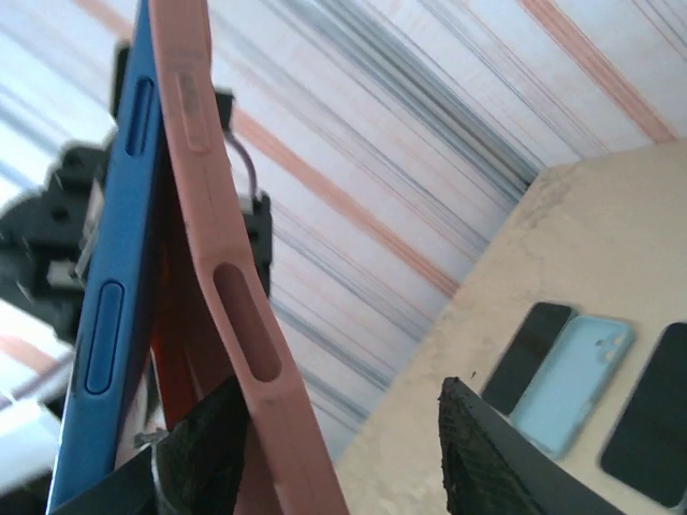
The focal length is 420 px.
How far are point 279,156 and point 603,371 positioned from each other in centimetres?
58.0

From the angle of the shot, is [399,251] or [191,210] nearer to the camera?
[191,210]

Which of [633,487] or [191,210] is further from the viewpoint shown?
[633,487]

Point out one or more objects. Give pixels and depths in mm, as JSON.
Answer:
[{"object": "blue-edged phone", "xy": [113, 279], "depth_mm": 70}, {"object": "pink phone case", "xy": [209, 215], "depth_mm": 75}]

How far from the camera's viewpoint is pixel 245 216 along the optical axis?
0.206m

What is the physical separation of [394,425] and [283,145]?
0.505 m

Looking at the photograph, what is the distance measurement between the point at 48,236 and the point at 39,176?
25.41 inches

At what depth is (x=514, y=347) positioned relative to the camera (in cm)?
52.2

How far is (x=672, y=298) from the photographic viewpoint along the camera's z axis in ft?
1.300

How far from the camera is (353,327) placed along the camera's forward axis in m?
0.795

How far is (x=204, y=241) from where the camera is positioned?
74 mm

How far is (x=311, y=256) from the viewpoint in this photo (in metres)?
0.773

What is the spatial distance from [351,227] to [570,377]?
45.0 cm

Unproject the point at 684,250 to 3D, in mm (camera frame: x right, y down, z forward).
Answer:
(343, -4, 418)

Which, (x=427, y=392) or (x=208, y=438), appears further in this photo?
(x=427, y=392)

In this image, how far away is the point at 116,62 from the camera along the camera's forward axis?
0.670ft

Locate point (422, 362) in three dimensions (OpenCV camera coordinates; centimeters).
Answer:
(13.5, 17.8, 70.3)

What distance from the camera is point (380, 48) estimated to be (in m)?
0.746
